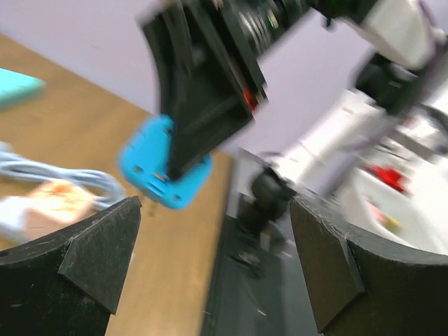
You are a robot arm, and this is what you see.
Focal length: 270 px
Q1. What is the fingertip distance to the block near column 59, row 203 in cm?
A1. 24.4 centimeters.

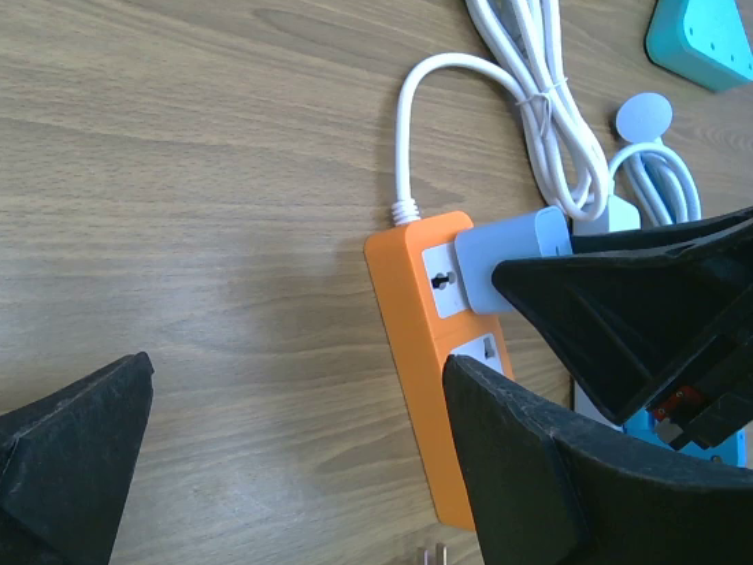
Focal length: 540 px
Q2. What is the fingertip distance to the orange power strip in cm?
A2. 11.4 centimeters.

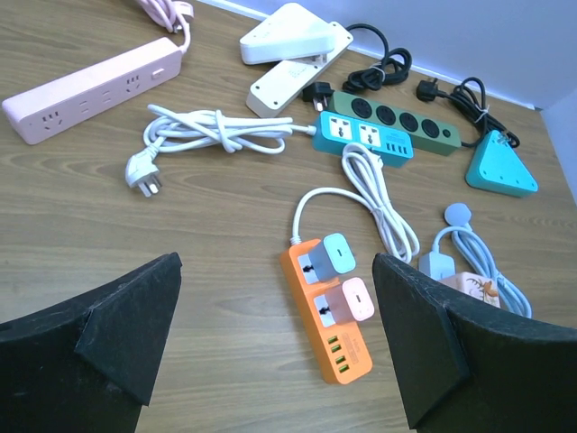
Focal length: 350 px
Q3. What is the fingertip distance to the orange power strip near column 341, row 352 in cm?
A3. 26.7 centimeters.

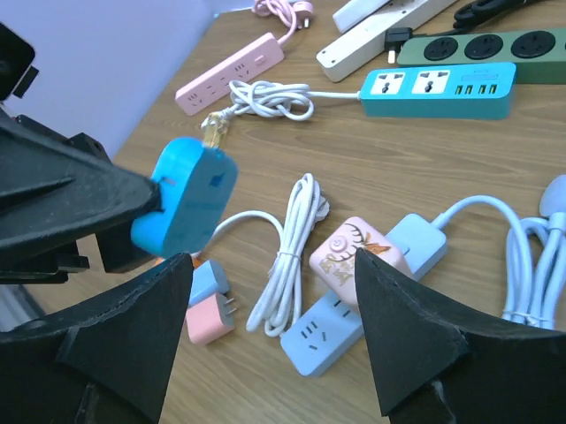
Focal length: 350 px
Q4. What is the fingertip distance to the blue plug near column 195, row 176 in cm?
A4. 4.9 centimeters.

